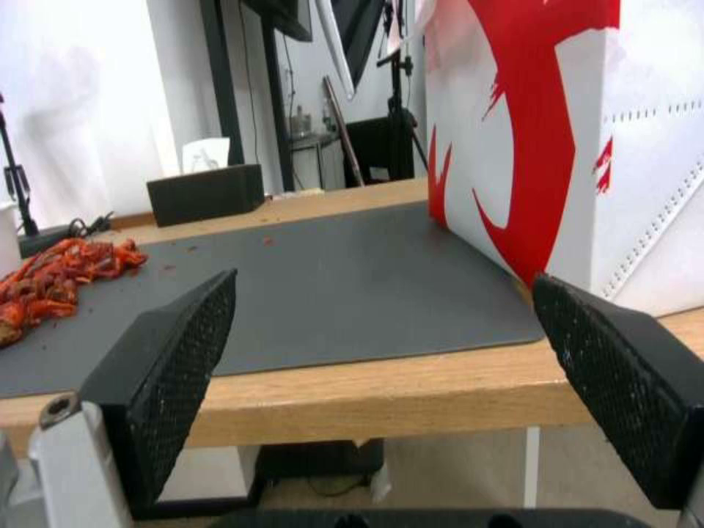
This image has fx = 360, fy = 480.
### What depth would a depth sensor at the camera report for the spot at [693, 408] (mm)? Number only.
64

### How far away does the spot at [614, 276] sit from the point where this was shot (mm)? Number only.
200

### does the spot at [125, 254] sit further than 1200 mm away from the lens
No.

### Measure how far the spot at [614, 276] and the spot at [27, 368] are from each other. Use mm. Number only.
438

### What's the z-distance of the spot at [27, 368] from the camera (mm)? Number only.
298

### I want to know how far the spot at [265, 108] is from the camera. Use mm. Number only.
1359

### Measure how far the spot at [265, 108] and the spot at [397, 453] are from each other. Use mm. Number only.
1085

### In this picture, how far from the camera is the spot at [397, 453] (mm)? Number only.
1268

